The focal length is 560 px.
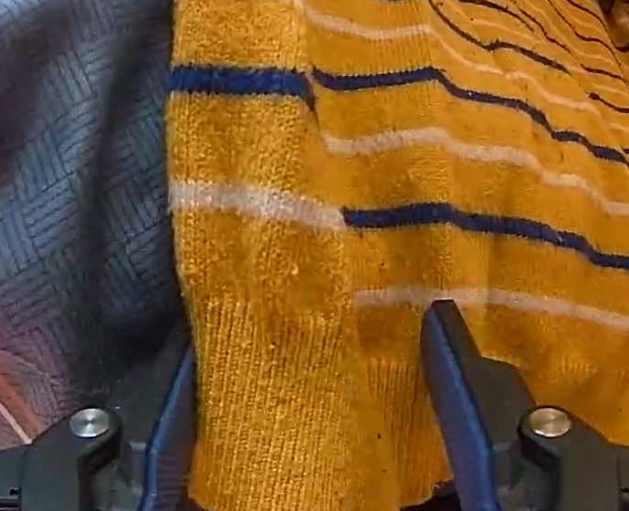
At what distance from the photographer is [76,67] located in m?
0.098

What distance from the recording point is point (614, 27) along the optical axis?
1.262 ft

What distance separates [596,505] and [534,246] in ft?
0.354

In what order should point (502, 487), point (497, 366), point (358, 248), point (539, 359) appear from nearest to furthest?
point (502, 487)
point (497, 366)
point (358, 248)
point (539, 359)

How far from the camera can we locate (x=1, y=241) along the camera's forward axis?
3.65 inches

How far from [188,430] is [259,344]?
0.80 inches

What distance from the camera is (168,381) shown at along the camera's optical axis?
92 mm

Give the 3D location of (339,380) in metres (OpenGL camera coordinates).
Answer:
(0.005, -0.025, -0.108)

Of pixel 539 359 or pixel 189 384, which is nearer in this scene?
pixel 189 384

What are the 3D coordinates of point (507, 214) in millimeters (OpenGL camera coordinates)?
(56, 11, -156)

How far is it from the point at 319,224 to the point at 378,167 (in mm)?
38

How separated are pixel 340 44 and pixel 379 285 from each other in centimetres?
6.8

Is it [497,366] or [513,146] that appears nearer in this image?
[497,366]

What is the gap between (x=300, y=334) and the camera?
0.105 meters

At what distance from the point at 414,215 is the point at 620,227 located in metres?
0.098

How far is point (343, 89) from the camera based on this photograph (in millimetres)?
143

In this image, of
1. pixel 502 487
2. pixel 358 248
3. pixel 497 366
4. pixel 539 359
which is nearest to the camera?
pixel 502 487

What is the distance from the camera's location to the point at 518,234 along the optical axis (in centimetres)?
15.7

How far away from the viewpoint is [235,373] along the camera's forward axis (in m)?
0.099

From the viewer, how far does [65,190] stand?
9.9 cm

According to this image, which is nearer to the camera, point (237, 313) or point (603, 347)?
point (237, 313)

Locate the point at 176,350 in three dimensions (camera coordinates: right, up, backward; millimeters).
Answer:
(-25, -18, -100)
